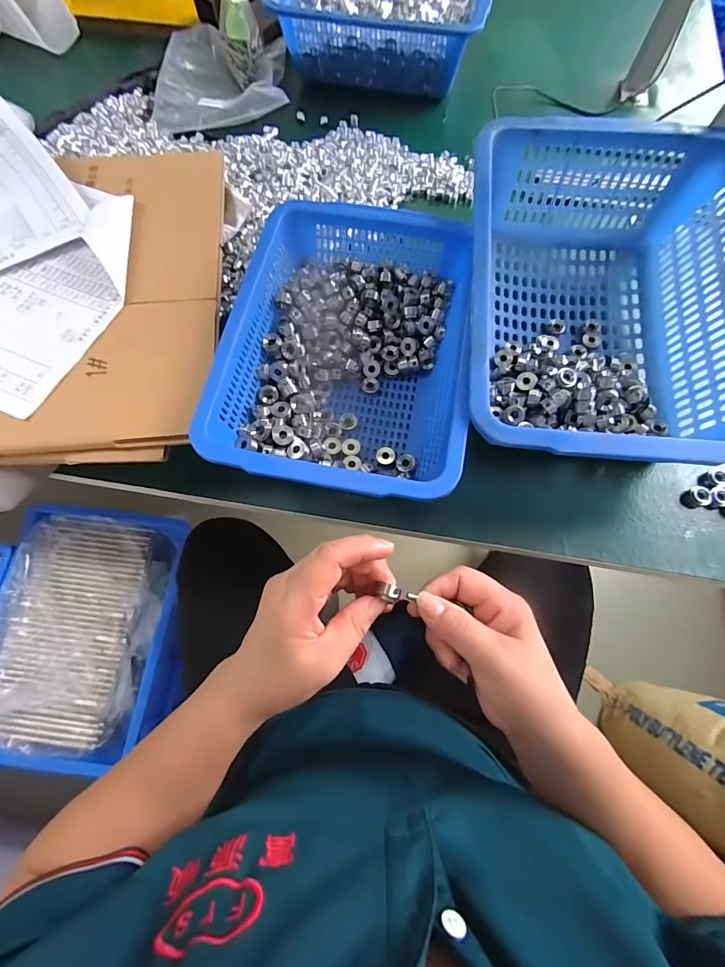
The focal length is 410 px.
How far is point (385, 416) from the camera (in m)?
0.377
